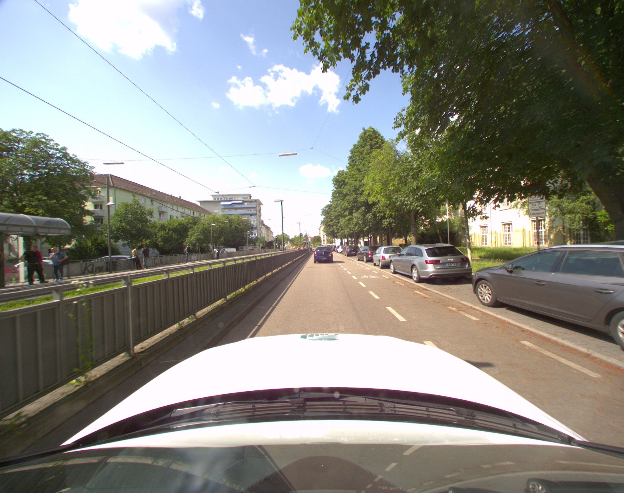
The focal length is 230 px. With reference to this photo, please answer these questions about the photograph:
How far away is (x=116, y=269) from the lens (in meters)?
15.8

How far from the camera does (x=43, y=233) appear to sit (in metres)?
10.4

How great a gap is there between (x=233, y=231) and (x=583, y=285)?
6703cm

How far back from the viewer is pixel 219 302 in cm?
532

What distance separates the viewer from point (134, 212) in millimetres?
27576

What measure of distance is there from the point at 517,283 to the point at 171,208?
243ft

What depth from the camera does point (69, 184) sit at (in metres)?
22.8

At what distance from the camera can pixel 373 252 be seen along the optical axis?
1640 cm

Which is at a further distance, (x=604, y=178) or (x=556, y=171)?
(x=556, y=171)

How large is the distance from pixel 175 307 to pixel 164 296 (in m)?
0.28

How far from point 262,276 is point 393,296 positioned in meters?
5.14

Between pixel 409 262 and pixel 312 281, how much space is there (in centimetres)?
413

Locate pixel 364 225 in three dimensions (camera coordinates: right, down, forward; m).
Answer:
(5.63, -2.29, 27.34)

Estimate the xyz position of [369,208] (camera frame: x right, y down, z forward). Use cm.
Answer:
(611, -411, 2670)

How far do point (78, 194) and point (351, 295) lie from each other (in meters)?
30.0

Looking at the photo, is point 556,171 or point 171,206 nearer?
point 556,171

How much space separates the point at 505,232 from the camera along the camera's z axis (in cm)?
3187

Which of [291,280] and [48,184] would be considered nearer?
[291,280]

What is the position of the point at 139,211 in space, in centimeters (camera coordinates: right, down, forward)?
(-2207, -413, 2921)

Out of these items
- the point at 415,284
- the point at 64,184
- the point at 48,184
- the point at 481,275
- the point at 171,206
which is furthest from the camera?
the point at 171,206

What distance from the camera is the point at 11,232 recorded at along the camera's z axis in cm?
931

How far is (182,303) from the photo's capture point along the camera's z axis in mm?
3901

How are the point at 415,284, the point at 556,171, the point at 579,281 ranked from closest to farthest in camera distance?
1. the point at 579,281
2. the point at 556,171
3. the point at 415,284
